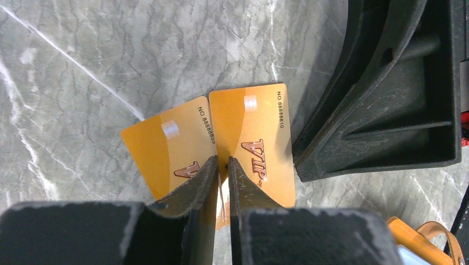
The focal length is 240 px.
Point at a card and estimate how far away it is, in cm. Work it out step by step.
Pixel: (248, 109)
Opposite edges: (217, 153), (291, 145)
Size in pixels = sqrt((291 - 217)^2 + (153 - 145)^2) = 74 px
True size: about 5.2 cm
Distance = focal length * true size / size in pixels = 240 * 5.2 / 74 = 16.9 cm
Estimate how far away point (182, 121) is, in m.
0.14
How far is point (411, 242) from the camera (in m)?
0.18
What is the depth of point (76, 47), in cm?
12.2
